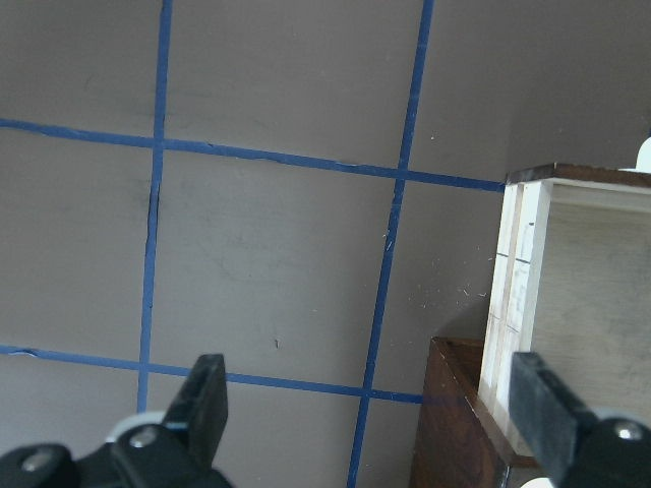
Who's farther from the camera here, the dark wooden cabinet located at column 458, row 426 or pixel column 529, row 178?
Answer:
dark wooden cabinet located at column 458, row 426
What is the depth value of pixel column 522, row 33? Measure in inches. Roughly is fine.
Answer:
18
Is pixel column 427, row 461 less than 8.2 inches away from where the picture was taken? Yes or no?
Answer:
no
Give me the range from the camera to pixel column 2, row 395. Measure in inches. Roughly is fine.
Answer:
20
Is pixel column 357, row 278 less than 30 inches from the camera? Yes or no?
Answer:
yes
